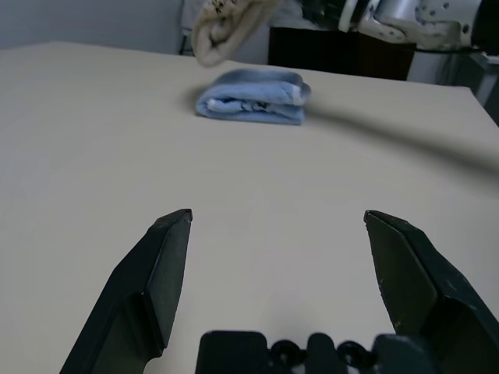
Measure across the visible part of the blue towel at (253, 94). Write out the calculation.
Actual size: about 14.8 cm
Edge pixels: (205, 91), (305, 99)
Size in pixels = sqrt((305 - 205)^2 + (99 - 91)^2) = 100 px
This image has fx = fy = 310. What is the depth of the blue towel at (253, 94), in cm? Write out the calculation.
Depth = focal length * actual size / size in pixels = 310 * 14.8 / 100 = 45.9 cm
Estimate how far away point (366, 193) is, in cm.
31.8
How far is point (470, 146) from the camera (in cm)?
42.2
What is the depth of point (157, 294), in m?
0.08
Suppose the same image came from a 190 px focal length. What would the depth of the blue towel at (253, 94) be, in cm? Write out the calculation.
Depth = focal length * actual size / size in pixels = 190 * 14.8 / 100 = 28.1 cm
